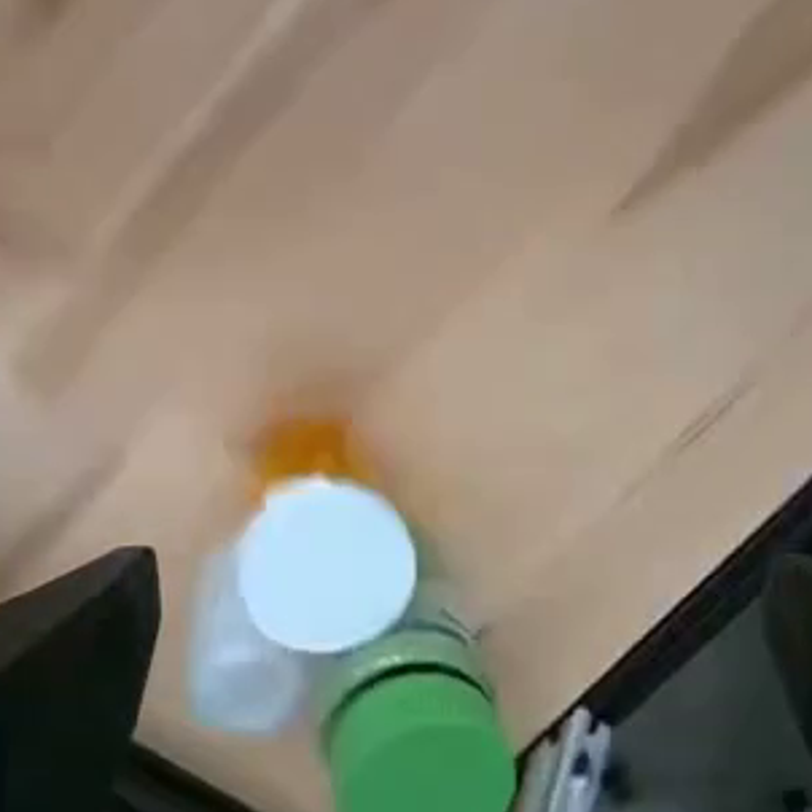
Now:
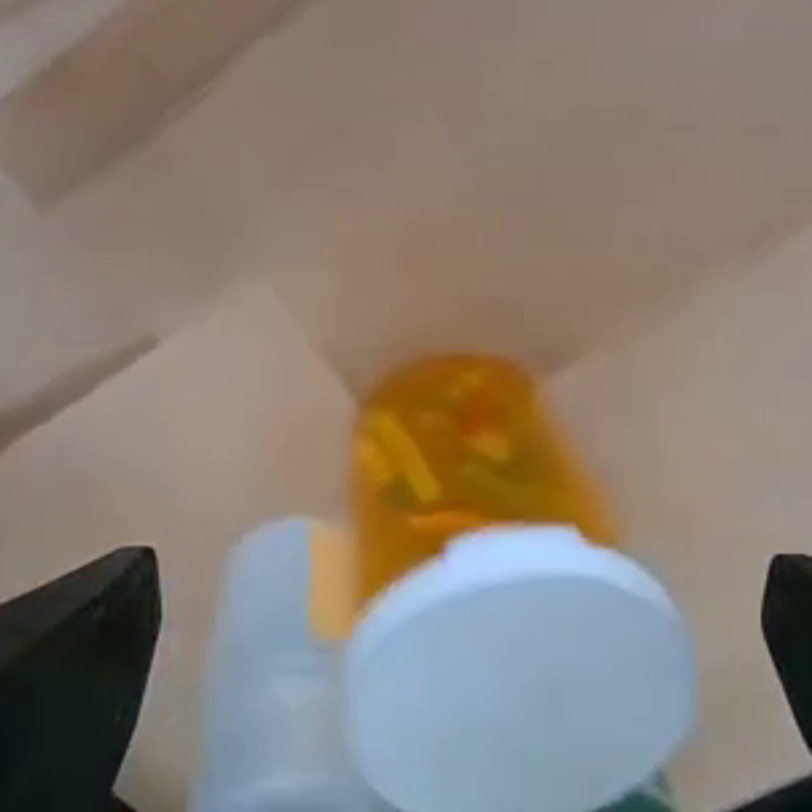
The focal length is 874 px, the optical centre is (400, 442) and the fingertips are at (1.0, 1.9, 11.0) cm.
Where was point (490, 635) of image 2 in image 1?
[298, 539]
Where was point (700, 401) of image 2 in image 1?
[449, 408]
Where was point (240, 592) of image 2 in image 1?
[206, 581]
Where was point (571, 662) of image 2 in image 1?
[344, 546]
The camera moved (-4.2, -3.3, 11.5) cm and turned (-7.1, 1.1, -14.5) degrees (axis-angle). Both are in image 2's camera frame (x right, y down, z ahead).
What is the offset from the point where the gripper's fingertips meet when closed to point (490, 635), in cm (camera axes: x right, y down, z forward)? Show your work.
Match in image 1: (298, 539)
Lens distortion: small
Without the rotation = (298, 539) rotated by (7.1, -1.1, 14.5) degrees = (274, 401)
Parallax in y = 401 - 635 = -234 px
Pixels from centre = 401 - 442 = -41 px
Depth = (focal length * move down - pixels from centre * move ahead) / parallax = (874 * (-3.3) - (-41) * 11.5) / (-234) = (-2884.2 - (-471.5)) / (-234) = -2412.7 / (-234) = 10.3 cm
Right of the camera = (x - centre x) * depth / focal length = (490 - 400) * 10.3 / 874 = 1.1 cm
Down from the camera = (y - centre y) * depth / focal length = (635 - 442) * 10.3 / 874 = 2.3 cm
Offset = (right, down, depth) - fingertips = (1.1, 2.3, 10.3) - (1.0, 1.9, 11.0) = (0.1, 0.4, -0.7) cm
Between the fingers? yes
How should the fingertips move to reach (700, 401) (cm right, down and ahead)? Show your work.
Match in image 1: (449, 408)
Lens distortion: small
Without the rotation = (449, 408) rotated by (7.1, -1.1, 14.5) degrees = (454, 311)
Parallax in x = 454 - 700 = -246 px
Pixels from centre = 454 - 400 = 54 px
Depth = (focal length * move right - pixels from centre * move ahead) / parallax = (874 * (-4.2) - 54 * 11.5) / (-246) = (-3670.8 - 621) / (-246) = -4291.8 / (-246) = 17.4 cm
Right of the camera = (x - centre x) * depth / focal length = (700 - 400) * 17.4 / 874 = 6.0 cm
Down from the camera = (y - centre y) * depth / focal length = (401 - 442) * 17.4 / 874 = -0.8 cm
Offset = (right, down, depth) - fingertips = (6.0, -0.8, 17.4) - (1.0, 1.9, 11.0) = (5.0, -2.7, 6.4) cm
Between the fingers? no
